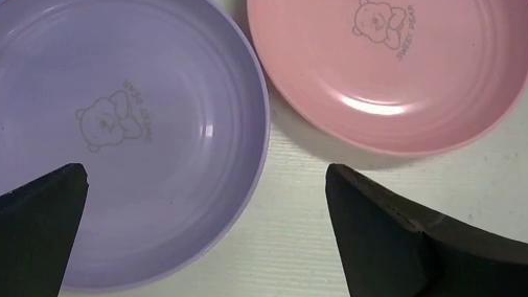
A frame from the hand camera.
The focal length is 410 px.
If this photo were cut into a left photo and a right photo, which one, left or right, would the pink plate seen at x=393, y=18 mostly fit into? Format: JSON
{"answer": "right"}
Between the pink plate seen at x=393, y=18 and the image centre, which has the larger pixel x-coordinate, the object or the centre? Format: JSON
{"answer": "the object"}
